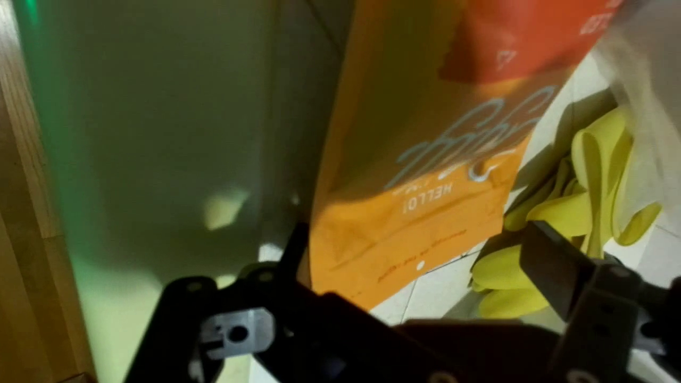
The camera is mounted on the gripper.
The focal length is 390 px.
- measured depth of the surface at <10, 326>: 107.6 centimeters
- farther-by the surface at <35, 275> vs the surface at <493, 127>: 91.0 centimeters
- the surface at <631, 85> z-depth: 13.5 centimeters
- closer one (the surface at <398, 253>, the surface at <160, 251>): the surface at <160, 251>
